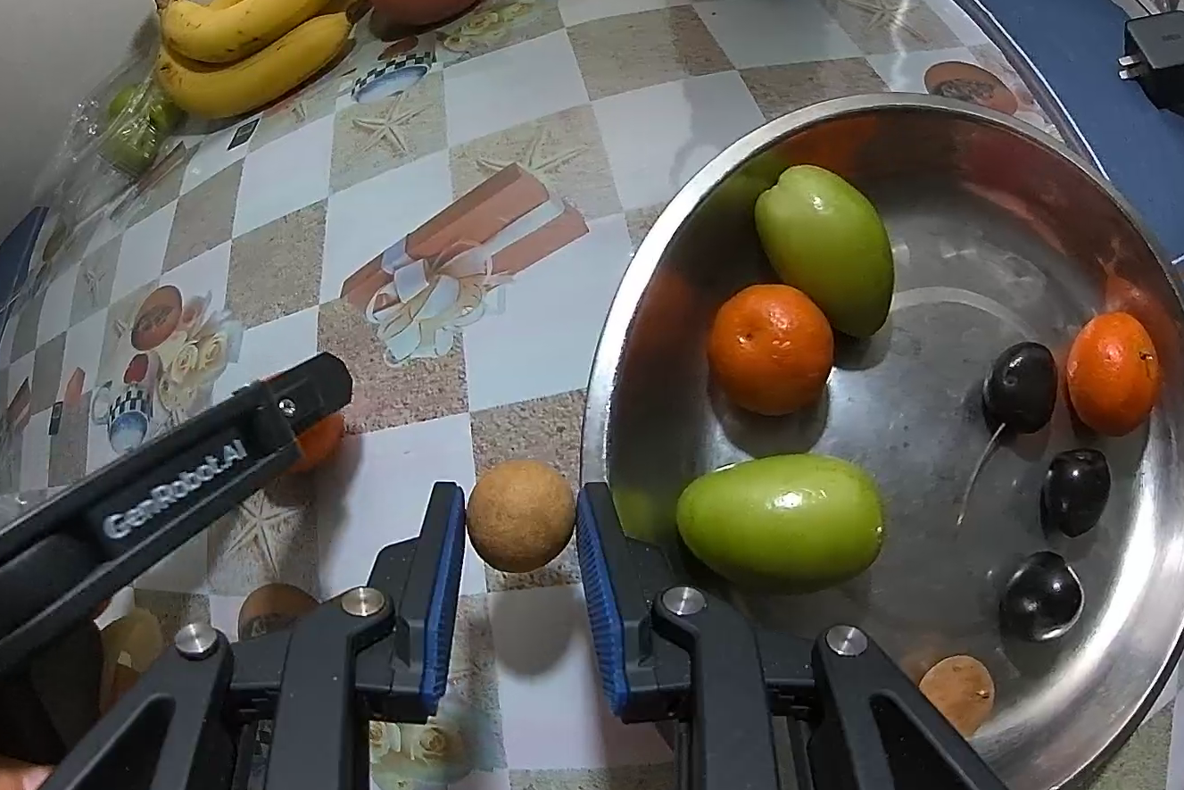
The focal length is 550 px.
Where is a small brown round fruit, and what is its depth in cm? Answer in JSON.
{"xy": [518, 508], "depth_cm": 11.6}
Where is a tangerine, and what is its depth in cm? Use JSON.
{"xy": [772, 343], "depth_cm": 13.2}
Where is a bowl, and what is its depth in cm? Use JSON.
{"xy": [964, 213], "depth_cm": 14.4}
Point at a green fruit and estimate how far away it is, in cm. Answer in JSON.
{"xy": [821, 234], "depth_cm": 13.2}
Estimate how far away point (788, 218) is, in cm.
13.8
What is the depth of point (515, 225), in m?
0.208
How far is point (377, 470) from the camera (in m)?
0.192
